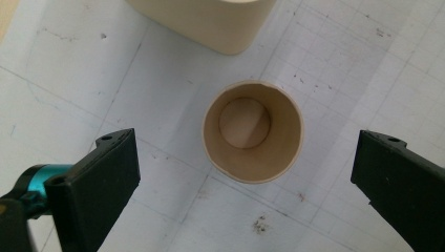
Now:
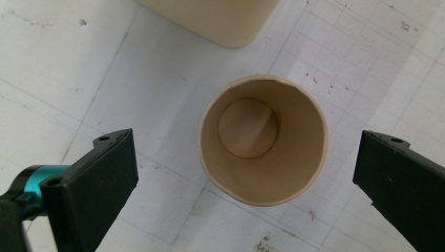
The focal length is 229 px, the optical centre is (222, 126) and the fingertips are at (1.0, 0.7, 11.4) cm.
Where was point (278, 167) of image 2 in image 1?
[268, 155]
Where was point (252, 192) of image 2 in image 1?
[245, 173]
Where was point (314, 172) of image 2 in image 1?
[293, 157]
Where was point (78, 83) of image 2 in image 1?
[100, 87]
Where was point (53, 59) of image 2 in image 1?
[78, 67]
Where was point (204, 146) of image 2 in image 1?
[207, 139]
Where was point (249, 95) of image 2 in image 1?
[244, 95]
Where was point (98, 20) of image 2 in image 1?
[115, 34]
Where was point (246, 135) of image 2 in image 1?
[243, 129]
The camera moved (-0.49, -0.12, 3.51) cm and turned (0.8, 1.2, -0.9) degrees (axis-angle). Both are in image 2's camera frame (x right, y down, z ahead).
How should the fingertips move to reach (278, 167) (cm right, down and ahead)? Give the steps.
Same point in image 1: (268, 155)
Lens distortion: small
Without the rotation = (268, 155) rotated by (-0.8, -1.2, 0.9) degrees = (263, 159)
Shift in x = 263 - 278 = -15 px
Pixels from centre = 263 - 222 = 41 px
Depth = (focal length × move right - pixels from centre × move ahead) / shift = (229 × (-0.49) - 41 × 3.51) / (-15) = (-112.21 - 143.91) / (-15) = -256.12 / (-15) = 17.1 cm
Right of the camera = (x - centre x) × depth / focal length = (278 - 222) × 17.1 / 229 = 4.2 cm
Down from the camera = (y - centre y) × depth / focal length = (167 - 126) × 17.1 / 229 = 3.1 cm
Offset = (right, down, depth) - fingertips = (4.2, 3.1, 17.1) - (1.0, 0.7, 11.4) = (3.2, 2.4, 5.7) cm
Is that point where the fingertips would close? no
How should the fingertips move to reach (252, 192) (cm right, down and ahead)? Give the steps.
Same point in image 1: (245, 173)
Lens distortion: small, but the parallax is too slight for a reliable depth
Estimated depth ≈ 13.8 cm
Right of the camera = (x - centre x) × depth / focal length = (252 - 222) × 13.8 / 229 = 1.8 cm
Down from the camera = (y - centre y) × depth / focal length = (192 - 126) × 13.8 / 229 = 4.0 cm
Offset = (right, down, depth) - fingertips = (1.8, 4.0, 13.8) - (1.0, 0.7, 11.4) = (0.8, 3.3, 2.4) cm
Is that point where the fingertips would close? no
